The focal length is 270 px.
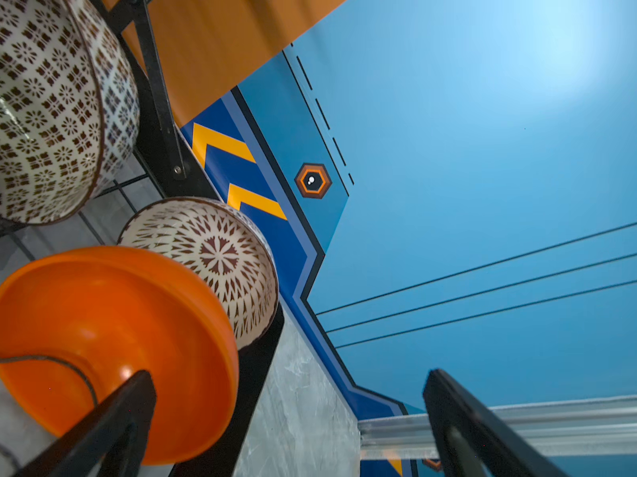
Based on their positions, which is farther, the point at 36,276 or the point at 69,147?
the point at 69,147

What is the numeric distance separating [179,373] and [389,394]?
0.447 meters

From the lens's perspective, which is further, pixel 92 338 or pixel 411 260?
pixel 411 260

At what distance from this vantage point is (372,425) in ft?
1.740

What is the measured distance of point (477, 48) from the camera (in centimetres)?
26.4

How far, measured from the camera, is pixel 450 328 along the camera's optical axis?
1.358 feet

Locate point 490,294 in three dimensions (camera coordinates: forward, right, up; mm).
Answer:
(379, 226, -69)

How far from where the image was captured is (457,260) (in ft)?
1.196

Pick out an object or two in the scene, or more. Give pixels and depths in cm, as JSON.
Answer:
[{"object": "black-patterned white bowl", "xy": [211, 255], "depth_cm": 22.1}]

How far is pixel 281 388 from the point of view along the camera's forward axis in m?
0.327

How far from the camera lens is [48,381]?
0.131 metres

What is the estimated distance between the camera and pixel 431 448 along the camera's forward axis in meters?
0.483

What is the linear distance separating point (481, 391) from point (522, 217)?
0.934ft

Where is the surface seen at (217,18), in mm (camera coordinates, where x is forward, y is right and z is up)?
(277, -110, 223)

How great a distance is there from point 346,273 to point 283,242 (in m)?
0.102

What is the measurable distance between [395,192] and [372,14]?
17.3 cm

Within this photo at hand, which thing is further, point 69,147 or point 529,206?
point 529,206

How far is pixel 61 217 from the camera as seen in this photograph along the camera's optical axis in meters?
0.118
